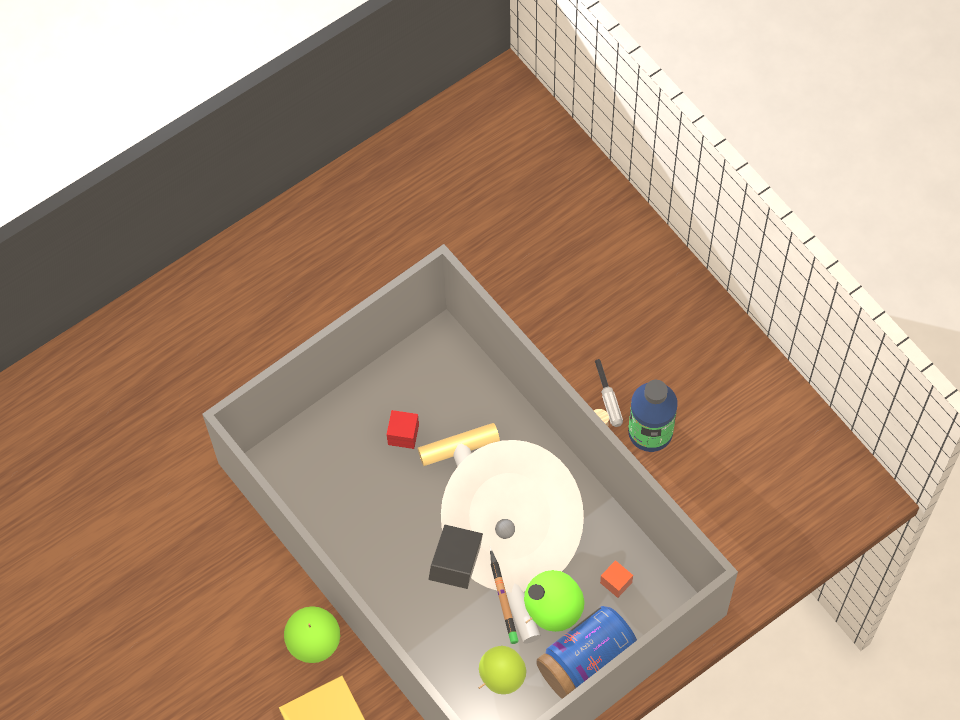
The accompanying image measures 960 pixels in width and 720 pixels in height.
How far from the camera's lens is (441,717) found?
2.695 m

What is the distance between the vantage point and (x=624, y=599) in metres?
2.888

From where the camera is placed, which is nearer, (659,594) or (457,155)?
(659,594)

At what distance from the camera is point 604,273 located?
3100 millimetres

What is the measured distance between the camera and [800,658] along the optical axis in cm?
348.8

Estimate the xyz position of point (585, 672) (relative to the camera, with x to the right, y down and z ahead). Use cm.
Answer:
(13.5, 40.0, 277.8)

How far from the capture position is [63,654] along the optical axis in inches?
113.11

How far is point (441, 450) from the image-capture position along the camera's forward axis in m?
2.957

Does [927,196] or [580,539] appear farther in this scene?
[927,196]

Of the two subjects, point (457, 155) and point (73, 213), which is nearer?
point (73, 213)

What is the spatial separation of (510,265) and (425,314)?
154 millimetres

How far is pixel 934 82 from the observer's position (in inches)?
155.33

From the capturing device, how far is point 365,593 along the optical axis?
9.510ft

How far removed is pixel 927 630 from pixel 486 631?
0.956 metres

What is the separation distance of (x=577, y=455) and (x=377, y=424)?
280 millimetres

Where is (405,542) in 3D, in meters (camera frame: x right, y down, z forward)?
(-0.100, 0.246, 2.928)

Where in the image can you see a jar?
(585,650)

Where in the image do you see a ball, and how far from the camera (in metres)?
(505, 528), 2.859 metres

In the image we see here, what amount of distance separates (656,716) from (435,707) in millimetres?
847
